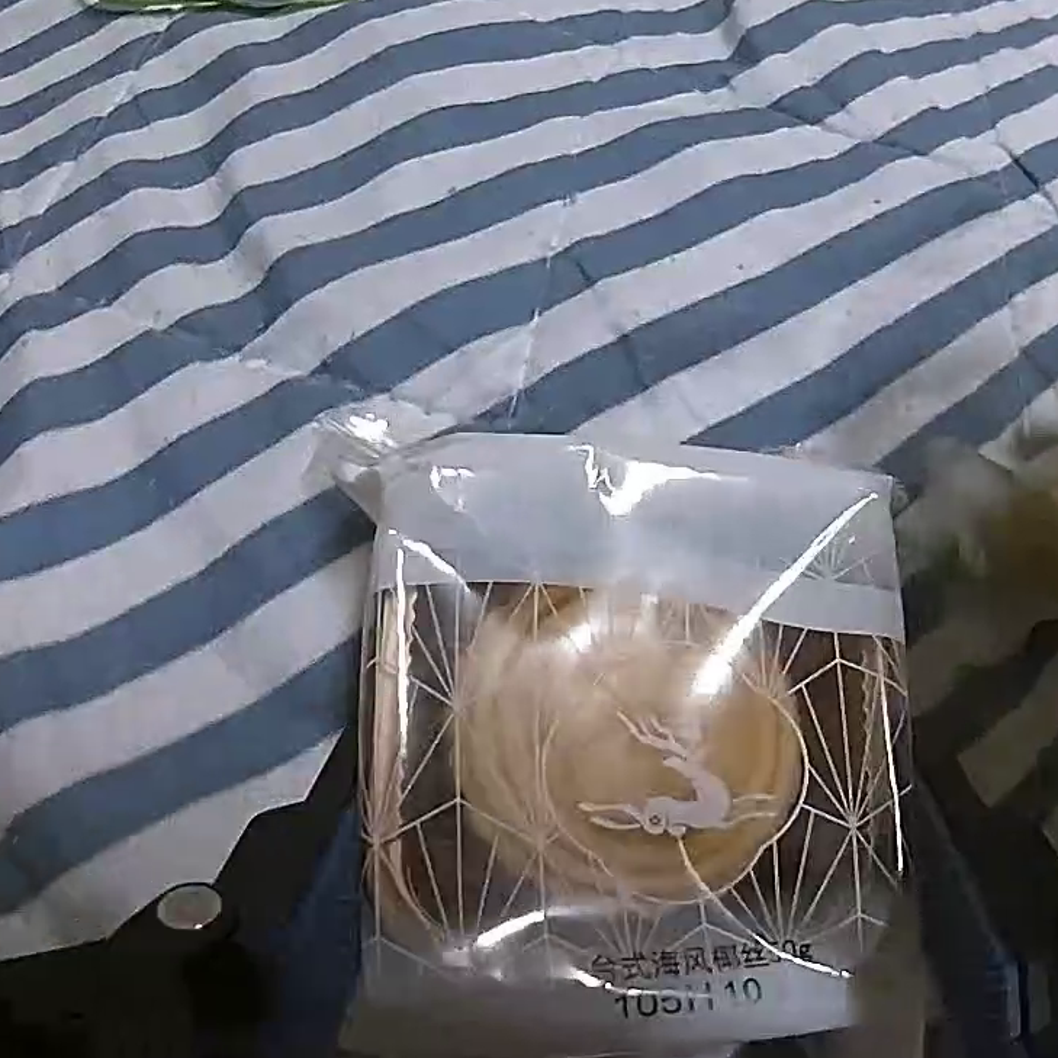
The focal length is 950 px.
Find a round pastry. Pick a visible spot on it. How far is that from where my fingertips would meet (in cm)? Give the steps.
Where the fingertips would meet: at (644, 765), depth ≈ 13.1 cm
Round pastry: at (627, 736), depth ≈ 10.6 cm
Ahead = object depth - fingertip depth = 10.6 - 13.1 = -2.5 cm
Right of the fingertips ≈ -0.2 cm
Down from the fingertips ≈ -1.0 cm
Total distance = sqrt(ahead^2 + right^2 + down^2) = sqrt((-2.5)^2 + (-0.2)^2 + (-1.0)^2) = 2.7 cm
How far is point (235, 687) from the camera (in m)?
0.121
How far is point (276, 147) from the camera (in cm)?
15.8
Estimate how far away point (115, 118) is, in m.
0.153
